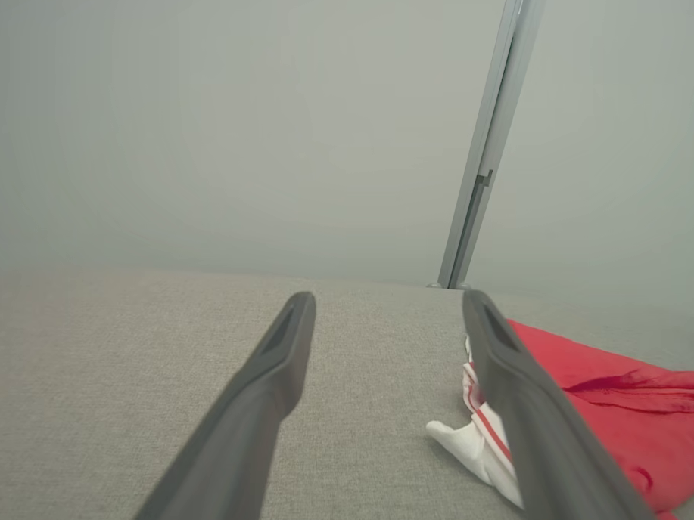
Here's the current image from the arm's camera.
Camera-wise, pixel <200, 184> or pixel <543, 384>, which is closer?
Pixel <543, 384>.
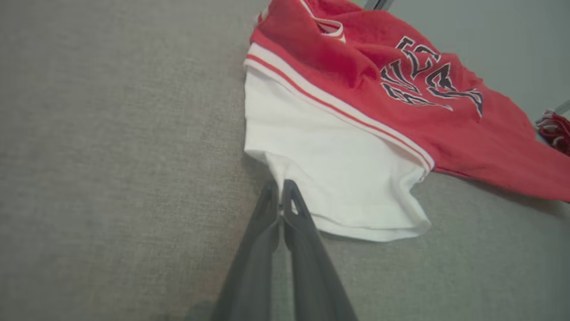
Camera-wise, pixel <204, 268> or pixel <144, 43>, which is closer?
Pixel <204, 268>.
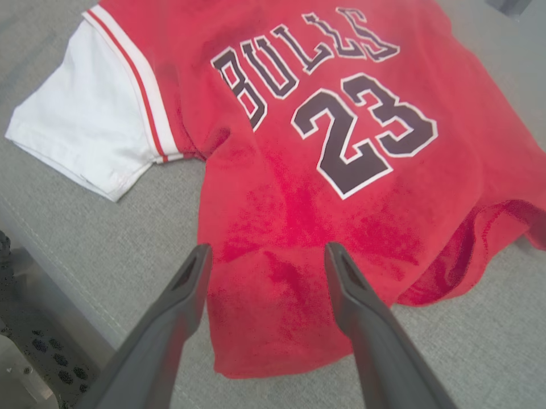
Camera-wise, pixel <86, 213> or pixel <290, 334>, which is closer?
Pixel <290, 334>.
